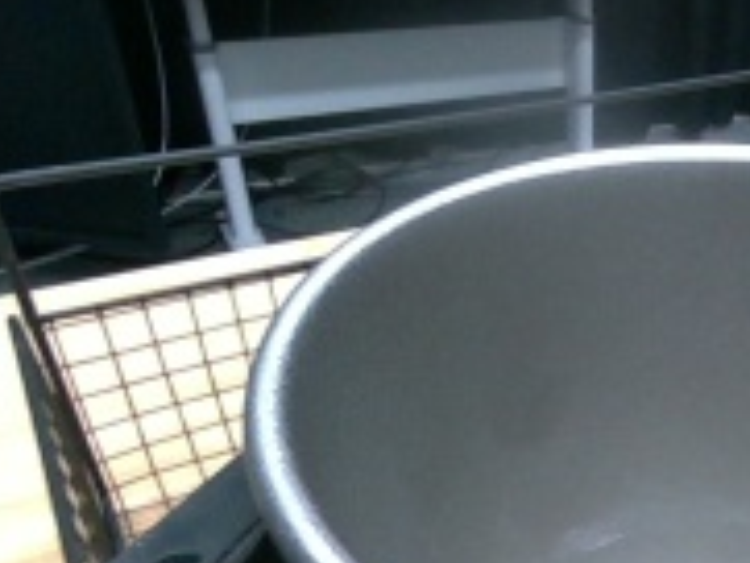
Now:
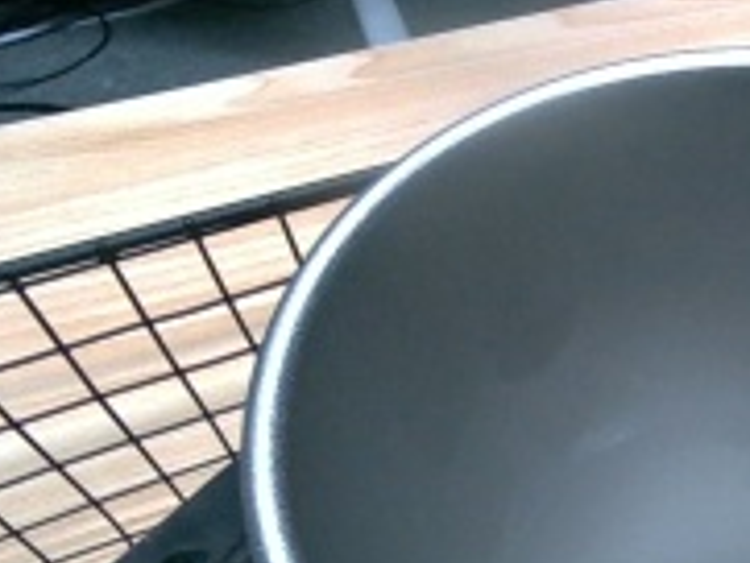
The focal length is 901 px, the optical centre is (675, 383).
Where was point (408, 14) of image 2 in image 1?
hidden
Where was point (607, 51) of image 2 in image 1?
hidden
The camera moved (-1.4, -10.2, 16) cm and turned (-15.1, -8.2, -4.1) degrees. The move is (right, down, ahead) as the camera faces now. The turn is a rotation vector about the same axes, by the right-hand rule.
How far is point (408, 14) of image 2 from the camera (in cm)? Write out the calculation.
Match in image 1: hidden, so can't triangulate
Depth ~ 153.4 cm
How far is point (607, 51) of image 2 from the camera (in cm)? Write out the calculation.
Match in image 1: hidden, so can't triangulate
Depth ~ 30.8 cm
